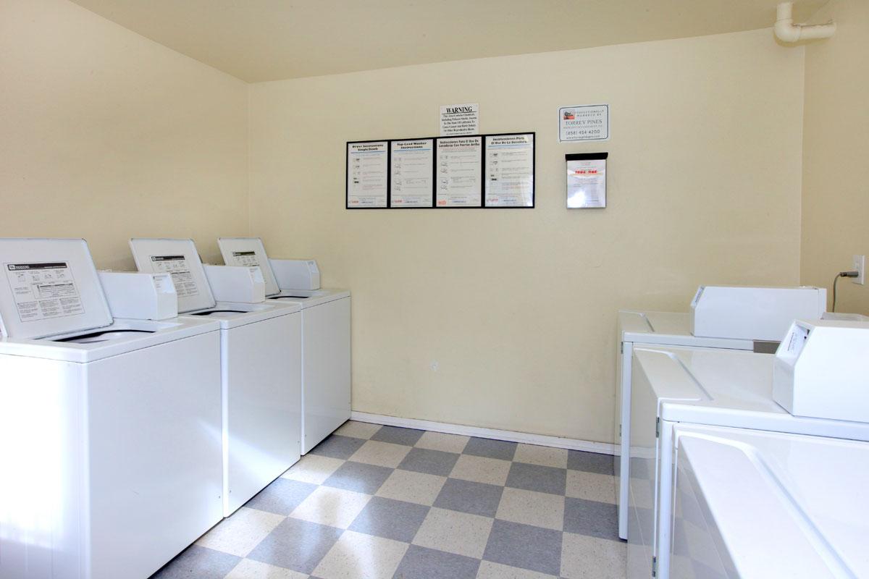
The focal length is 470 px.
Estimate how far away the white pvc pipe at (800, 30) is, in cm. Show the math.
Opposite edges: (773, 25), (836, 25)
Actual size ~ 29.5 cm
Size in the image = 836 - 773 = 63 px
Distance from the camera = focal length * actual size / size in the image = 470 * 29.5 / 63 = 220.1 cm
